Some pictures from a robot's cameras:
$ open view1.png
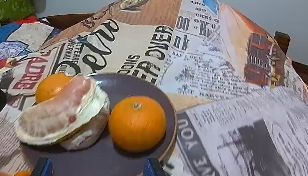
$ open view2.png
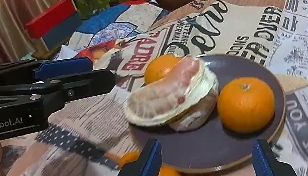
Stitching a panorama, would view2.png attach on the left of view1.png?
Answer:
yes
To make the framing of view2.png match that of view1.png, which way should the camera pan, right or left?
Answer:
right
